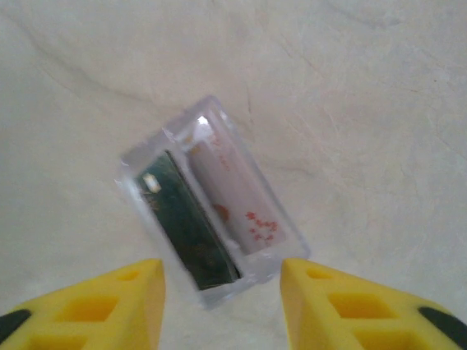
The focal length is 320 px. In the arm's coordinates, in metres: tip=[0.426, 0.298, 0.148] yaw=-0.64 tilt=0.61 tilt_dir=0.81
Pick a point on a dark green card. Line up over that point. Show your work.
Dark green card: at (178, 210)
Going straight down, the gripper lands at: (209, 239)
Offset right in the image: about -0.018 m
Offset up in the image: about 0.015 m
Image right, in the arm's axes = (cos(yaw), sin(yaw)) = (cos(-0.64), sin(-0.64)) = (0.802, -0.597)
Image up, in the arm's axes = (-sin(yaw), cos(yaw)) = (0.597, 0.802)
Move = offset right * image right + offset up * image up = -0.018 * (0.802, -0.597) + 0.015 * (0.597, 0.802) = (-0.005, 0.023) m
Target = tip + move = (0.426, 0.298) + (-0.005, 0.023) = (0.421, 0.321) m
Distance to move = sqrt((-0.005)^2 + 0.023^2) = 0.024 m
Lined up before the move (within 0.02 m)? 0.024 >= 0.02, so no
